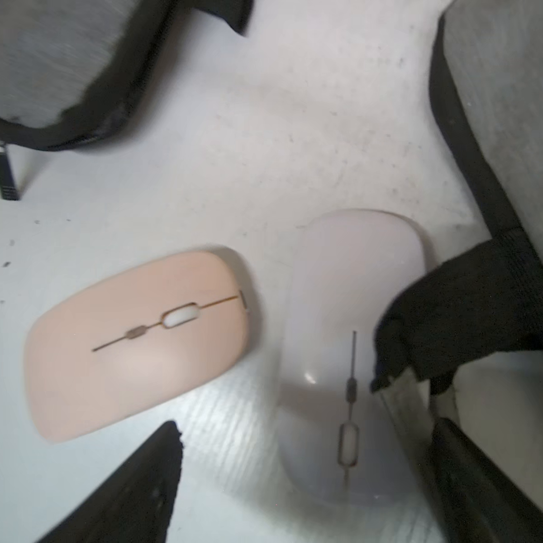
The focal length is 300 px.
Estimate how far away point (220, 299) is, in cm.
14.1
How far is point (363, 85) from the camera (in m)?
0.167
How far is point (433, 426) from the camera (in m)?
0.105
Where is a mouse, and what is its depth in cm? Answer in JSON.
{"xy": [149, 332], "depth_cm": 13.9}
